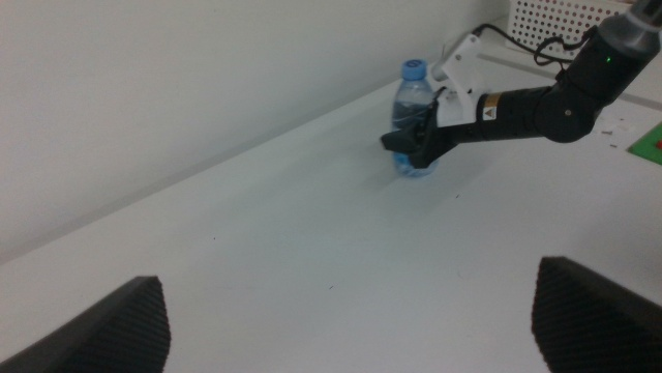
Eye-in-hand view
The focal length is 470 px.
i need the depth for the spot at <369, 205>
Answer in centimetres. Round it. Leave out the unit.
63
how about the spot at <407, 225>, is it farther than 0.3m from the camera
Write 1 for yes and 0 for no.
1
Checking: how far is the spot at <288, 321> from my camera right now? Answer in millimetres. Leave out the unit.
491
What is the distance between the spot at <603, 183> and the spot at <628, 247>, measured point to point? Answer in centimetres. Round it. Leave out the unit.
12
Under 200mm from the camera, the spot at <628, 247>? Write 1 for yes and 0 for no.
0
